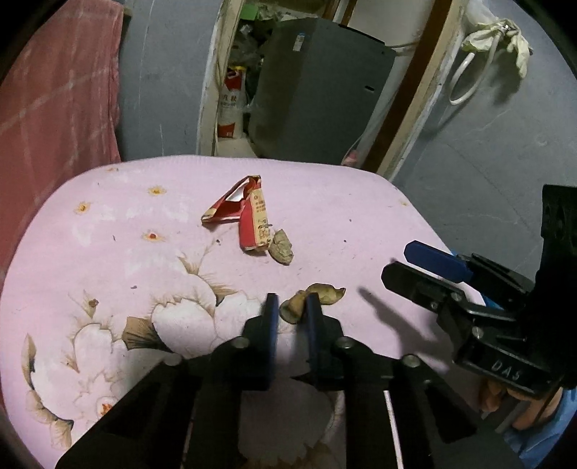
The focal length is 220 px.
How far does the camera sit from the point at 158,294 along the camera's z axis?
10.7 cm

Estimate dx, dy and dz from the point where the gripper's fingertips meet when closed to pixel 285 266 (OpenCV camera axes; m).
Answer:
(-0.003, -0.018, 0.021)

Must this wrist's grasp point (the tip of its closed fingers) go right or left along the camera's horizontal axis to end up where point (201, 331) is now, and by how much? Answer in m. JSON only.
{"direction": "left", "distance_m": 0.045}

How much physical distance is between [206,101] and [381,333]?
1.879 ft

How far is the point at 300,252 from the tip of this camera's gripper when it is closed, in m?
0.04

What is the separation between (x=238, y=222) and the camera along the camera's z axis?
0.543 feet

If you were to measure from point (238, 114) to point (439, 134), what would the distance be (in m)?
1.19

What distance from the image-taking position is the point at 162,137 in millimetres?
449

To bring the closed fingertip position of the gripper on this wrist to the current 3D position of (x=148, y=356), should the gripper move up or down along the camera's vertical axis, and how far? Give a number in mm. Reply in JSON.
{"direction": "down", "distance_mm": 21}

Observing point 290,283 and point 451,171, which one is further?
point 451,171

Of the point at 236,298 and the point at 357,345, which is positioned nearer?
the point at 357,345

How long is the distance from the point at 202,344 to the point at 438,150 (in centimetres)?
98.0

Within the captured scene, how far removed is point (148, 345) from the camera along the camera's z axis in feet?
0.29

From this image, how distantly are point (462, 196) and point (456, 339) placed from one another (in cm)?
83.2

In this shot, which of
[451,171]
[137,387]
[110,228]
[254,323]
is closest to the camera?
[137,387]

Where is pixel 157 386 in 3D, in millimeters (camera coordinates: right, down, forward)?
(-44, 47, 51)

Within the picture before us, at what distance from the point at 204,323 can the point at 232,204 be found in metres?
0.09

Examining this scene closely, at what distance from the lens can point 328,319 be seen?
99 millimetres

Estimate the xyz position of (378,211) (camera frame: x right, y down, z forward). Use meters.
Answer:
(0.095, -0.033, 0.223)

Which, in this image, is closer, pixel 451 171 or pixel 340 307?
pixel 340 307

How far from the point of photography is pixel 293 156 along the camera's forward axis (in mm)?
1078

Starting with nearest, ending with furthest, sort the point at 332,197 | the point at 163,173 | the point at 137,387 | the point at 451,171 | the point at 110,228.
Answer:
the point at 137,387, the point at 110,228, the point at 163,173, the point at 332,197, the point at 451,171

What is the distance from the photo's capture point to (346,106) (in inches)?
36.11

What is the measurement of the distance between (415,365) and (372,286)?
0.09 metres

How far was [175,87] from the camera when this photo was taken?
0.36 metres

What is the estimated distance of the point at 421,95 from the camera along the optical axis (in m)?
0.58

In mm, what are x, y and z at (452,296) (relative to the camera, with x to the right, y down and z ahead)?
(83, 27, 88)
